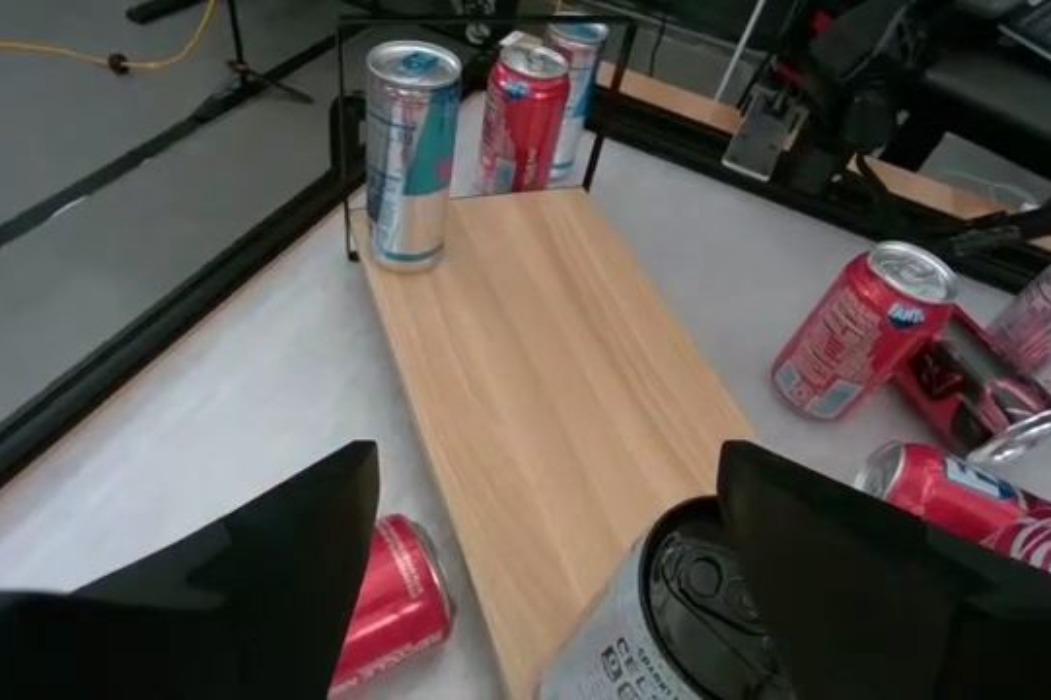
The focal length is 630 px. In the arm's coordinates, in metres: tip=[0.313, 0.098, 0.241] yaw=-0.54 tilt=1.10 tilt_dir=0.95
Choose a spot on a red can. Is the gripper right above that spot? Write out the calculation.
Red can: pixel (388, 592)
Where the gripper would land: below the image
Gap right in the image ≈ -0.027 m
Gap up in the image ≈ 0.050 m
Image right, in the arm's axes = (cos(yaw), sin(yaw)) = (cos(-0.54), sin(-0.54)) = (0.858, -0.514)
Image up, in the arm's axes = (-sin(yaw), cos(yaw)) = (0.514, 0.858)
Move = gap right · image right + gap up · image up = -0.027 · (0.858, -0.514) + 0.050 · (0.514, 0.858) = (0.003, 0.057) m
Goal = tip + move = (0.313, 0.098) + (0.003, 0.057) = (0.316, 0.155) m
Length of the move = √(0.003² + 0.057²) = 0.057 m
Lined up (within 0.02 m)? 0.057 ≥ 0.02, so no
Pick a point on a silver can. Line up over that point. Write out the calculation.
Silver can: pixel (695, 613)
Where the gripper would land: below the image
Gap right in the image ≈ 0.045 m
Gap up in the image ≈ -0.006 m (measured parallel to the ground, though from here the point appears above the landing spot)
Image right, in the arm's axes = (cos(yaw), sin(yaw)) = (cos(-0.54), sin(-0.54)) = (0.858, -0.514)
Image up, in the arm's axes = (-sin(yaw), cos(yaw)) = (0.514, 0.858)
Move = gap right · image right + gap up · image up = 0.045 · (0.858, -0.514) + (-0.006) · (0.514, 0.858) = (0.036, -0.028) m
Goal = tip + move = (0.313, 0.098) + (0.036, -0.028) = (0.349, 0.070) m
Length of the move = √(0.036² + (-0.028)²) = 0.046 m
Already lined up (within 0.02 m)? 0.046 ≥ 0.02, so no
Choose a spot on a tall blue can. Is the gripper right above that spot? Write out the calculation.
Tall blue can: pixel (413, 144)
Where the gripper would land: below the image
Gap right in the image ≈ -0.038 m
Gap up in the image ≈ 0.268 m
Image right, in the arm's axes = (cos(yaw), sin(yaw)) = (cos(-0.54), sin(-0.54)) = (0.858, -0.514)
Image up, in the arm's axes = (-sin(yaw), cos(yaw)) = (0.514, 0.858)
Move = gap right · image right + gap up · image up = -0.038 · (0.858, -0.514) + 0.268 · (0.514, 0.858) = (0.105, 0.249) m
Goal = tip + move = (0.313, 0.098) + (0.105, 0.249) = (0.418, 0.347) m
Length of the move = √(0.105² + 0.249²) = 0.270 m
Lined up (within 0.02 m)? 0.270 ≥ 0.02, so no
